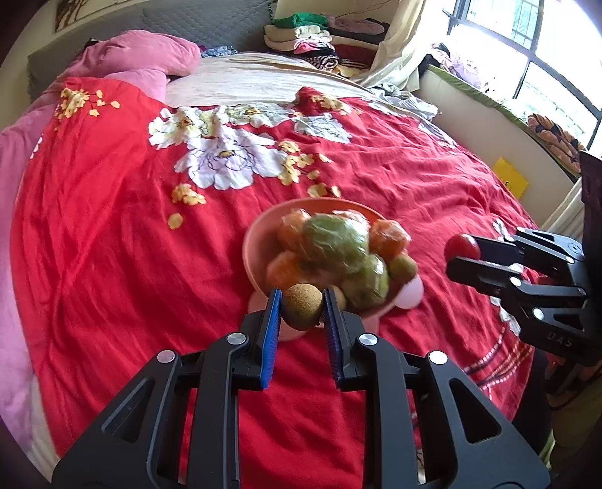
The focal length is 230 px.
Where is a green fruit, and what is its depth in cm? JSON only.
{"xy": [367, 287], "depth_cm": 17.3}
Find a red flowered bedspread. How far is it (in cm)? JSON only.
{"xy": [111, 287], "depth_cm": 15.4}
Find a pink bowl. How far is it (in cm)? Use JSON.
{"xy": [262, 246], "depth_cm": 20.0}
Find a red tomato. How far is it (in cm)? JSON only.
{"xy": [461, 245], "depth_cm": 12.8}
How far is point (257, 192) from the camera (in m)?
0.252
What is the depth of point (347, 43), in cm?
123.4
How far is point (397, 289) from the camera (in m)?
0.191
